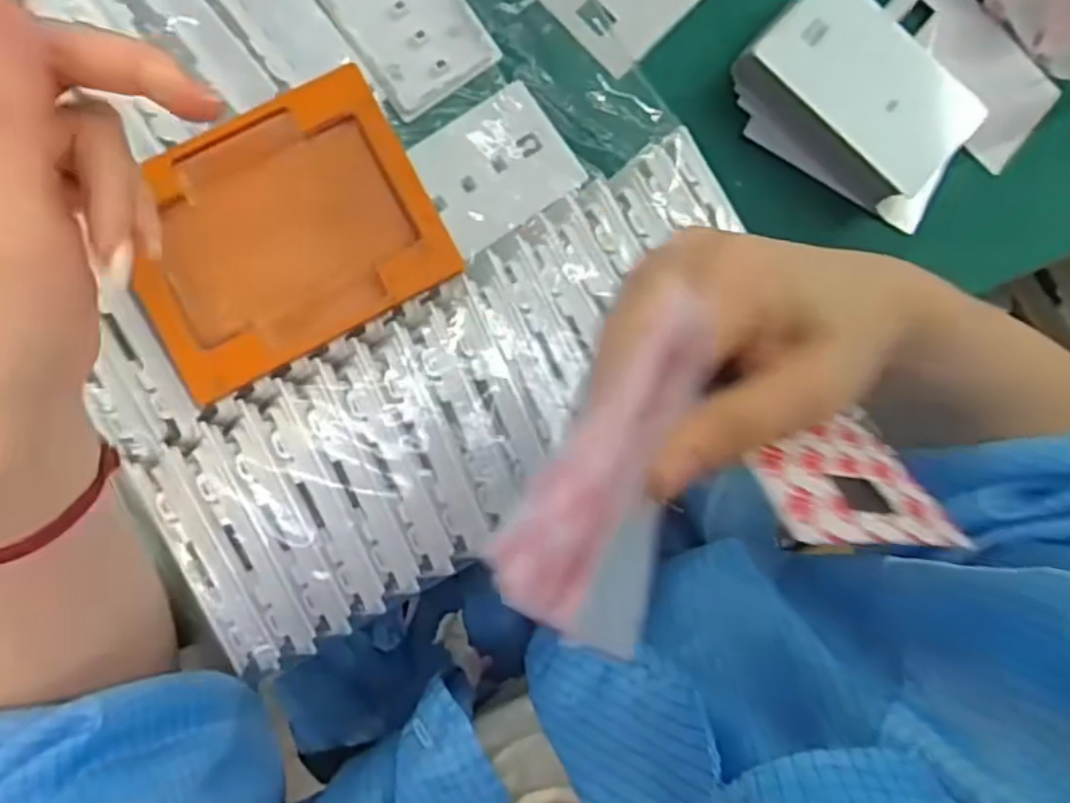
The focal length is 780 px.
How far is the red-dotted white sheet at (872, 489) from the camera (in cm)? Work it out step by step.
Edge pixels: (748, 459), (970, 546)
Actual size ≈ 6.7 cm
Apparent size = √((970 − 748)² + (546 − 459)²) = 238 px
Distance = focal length × actual size / apparent size = 780 × 6.7 / 238 = 22.0 cm
